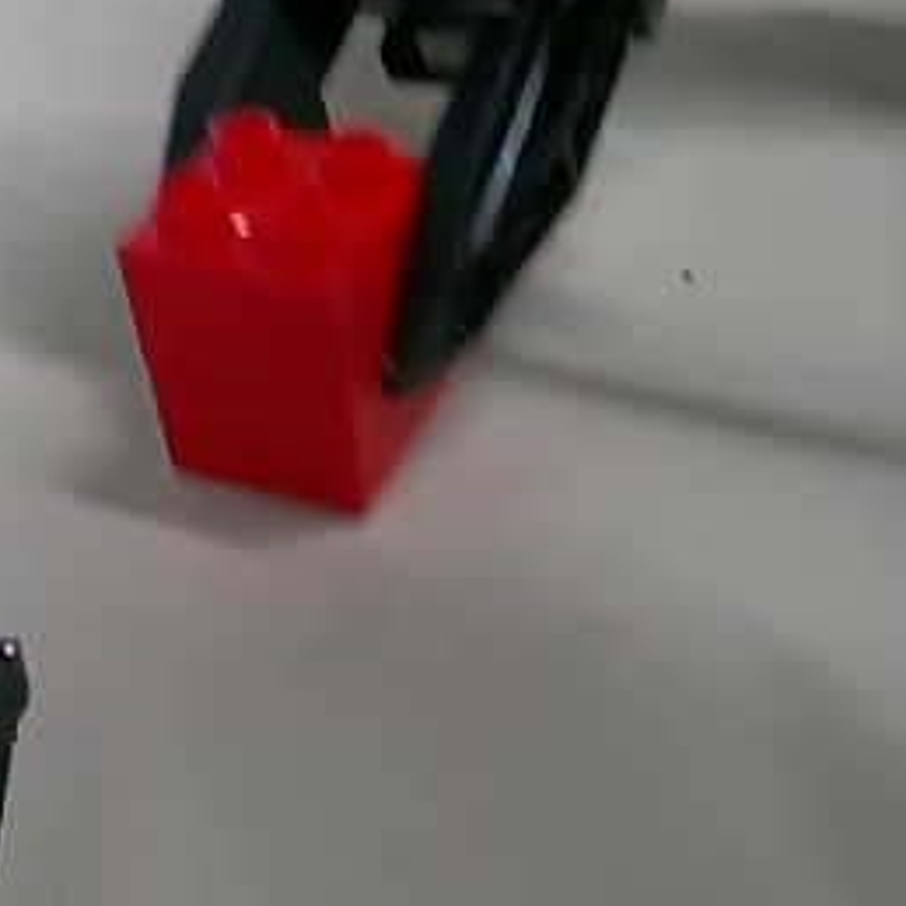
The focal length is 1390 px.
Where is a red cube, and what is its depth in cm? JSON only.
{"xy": [260, 264], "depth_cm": 17.0}
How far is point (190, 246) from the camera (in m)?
0.174
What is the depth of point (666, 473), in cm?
19.7
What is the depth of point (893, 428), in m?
0.203
